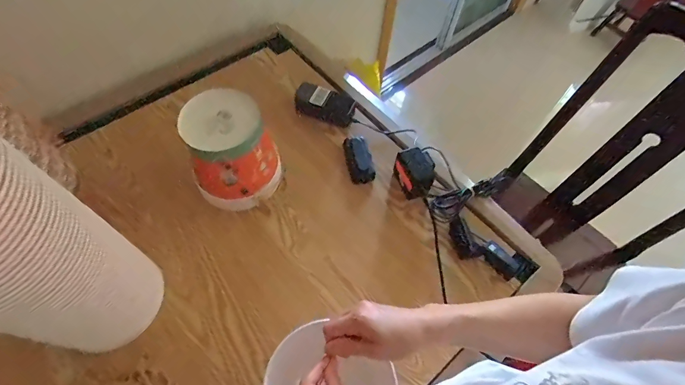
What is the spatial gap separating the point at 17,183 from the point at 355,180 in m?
0.528

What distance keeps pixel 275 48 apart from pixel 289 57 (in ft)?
0.156

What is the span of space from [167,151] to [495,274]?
0.697 metres

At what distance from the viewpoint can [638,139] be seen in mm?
954

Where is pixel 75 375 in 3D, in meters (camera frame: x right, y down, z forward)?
(-0.397, 0.271, 0.542)

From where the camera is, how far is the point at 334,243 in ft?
2.271

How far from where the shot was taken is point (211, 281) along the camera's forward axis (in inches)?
25.24

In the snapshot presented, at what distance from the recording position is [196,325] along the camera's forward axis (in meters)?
0.604

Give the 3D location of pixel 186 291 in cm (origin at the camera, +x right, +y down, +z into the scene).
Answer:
(-27.0, 17.2, 63.3)

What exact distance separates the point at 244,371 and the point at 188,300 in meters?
0.155

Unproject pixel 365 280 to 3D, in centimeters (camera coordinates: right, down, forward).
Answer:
(4.2, 15.7, 65.5)

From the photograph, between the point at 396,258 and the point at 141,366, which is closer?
the point at 141,366

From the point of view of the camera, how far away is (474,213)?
28.74 inches

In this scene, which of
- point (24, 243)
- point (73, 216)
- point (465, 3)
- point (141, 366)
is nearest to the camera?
point (24, 243)

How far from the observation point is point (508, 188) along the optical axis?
4.132 ft

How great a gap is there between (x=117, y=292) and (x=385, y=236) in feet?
1.477

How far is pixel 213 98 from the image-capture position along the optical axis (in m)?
0.614

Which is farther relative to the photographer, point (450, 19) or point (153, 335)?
point (450, 19)

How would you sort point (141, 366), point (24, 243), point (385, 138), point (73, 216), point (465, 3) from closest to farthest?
point (24, 243), point (73, 216), point (141, 366), point (385, 138), point (465, 3)

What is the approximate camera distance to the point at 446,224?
0.706 meters

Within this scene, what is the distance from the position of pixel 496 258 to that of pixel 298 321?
37.6cm

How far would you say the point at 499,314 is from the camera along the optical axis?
0.413 metres

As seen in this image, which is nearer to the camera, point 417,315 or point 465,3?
point 417,315
